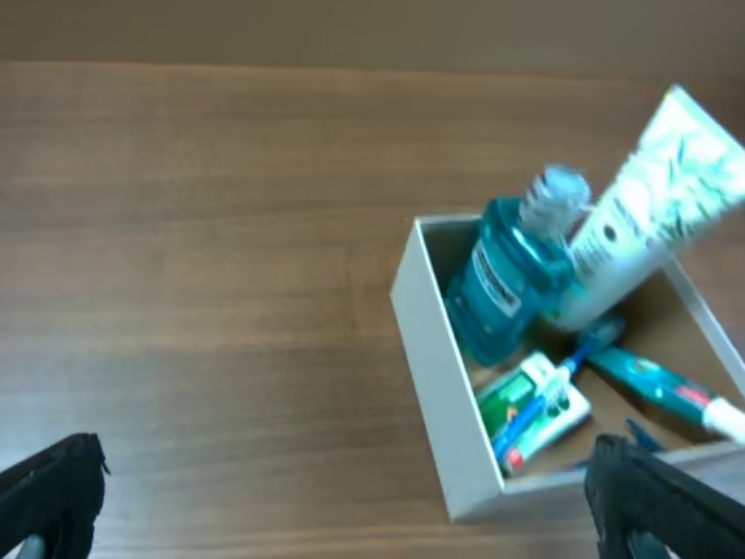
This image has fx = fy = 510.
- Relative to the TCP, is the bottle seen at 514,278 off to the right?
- Yes.
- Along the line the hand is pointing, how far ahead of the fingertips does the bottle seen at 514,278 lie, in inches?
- Approximately 8.7 inches.
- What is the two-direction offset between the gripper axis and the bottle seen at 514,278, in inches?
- Right: 4.2 inches / down: 2.7 inches.
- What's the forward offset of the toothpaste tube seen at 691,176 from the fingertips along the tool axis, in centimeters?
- Approximately 20.6 centimeters.
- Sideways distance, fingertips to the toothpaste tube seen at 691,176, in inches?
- Right: 7.6 inches.
